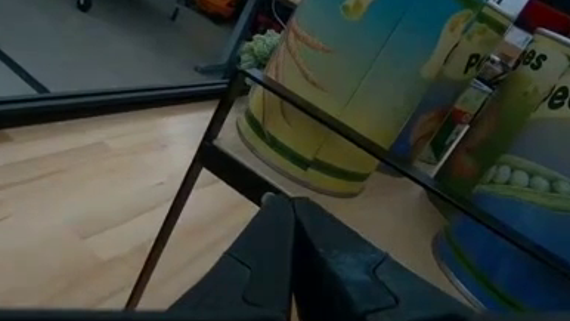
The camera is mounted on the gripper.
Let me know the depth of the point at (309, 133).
17.2 cm
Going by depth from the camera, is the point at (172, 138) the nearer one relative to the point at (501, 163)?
nope
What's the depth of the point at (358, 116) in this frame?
17.6 cm
